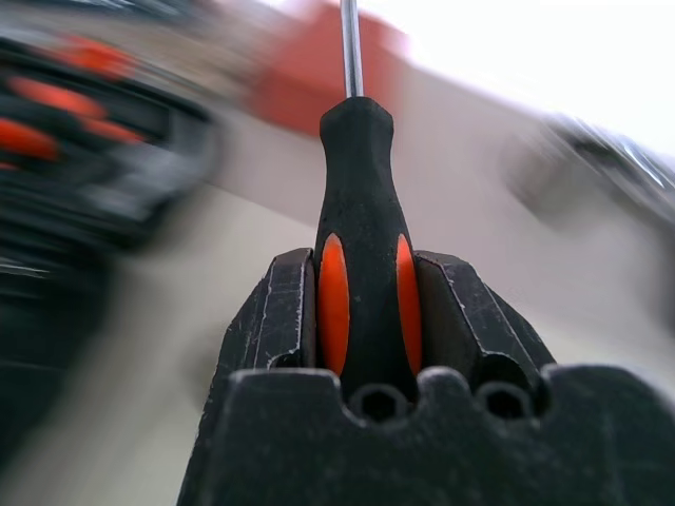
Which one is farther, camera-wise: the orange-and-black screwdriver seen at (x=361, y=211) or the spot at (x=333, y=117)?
the spot at (x=333, y=117)
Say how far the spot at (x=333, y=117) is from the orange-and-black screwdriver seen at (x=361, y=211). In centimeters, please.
Around 3.6 cm.
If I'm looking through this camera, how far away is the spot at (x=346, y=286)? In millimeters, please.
It's about 83 mm away.
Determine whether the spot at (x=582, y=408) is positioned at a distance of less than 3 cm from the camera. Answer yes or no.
no
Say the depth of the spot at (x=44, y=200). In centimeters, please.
Looks like 20.8 cm.
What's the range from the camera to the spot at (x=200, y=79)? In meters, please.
The depth is 0.343 m.
